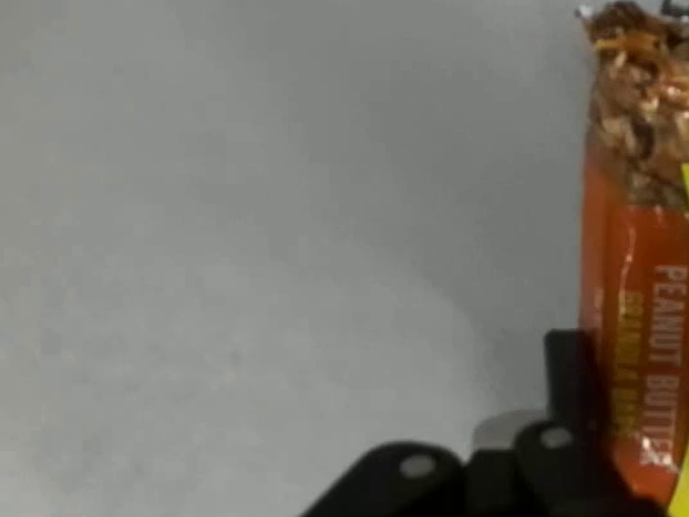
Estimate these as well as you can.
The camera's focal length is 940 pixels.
Camera distance of the point at (359, 385) in m? -> roughly 0.210 m
Depth reading at the point at (494, 169) in m? -> roughly 0.192 m
Tell me how far into the scene the point at (291, 58) sits, measured from the camera. I need it in m. -> roughly 0.194 m
How far into the scene is the point at (432, 318), counting from the camera in m? -> roughly 0.203 m
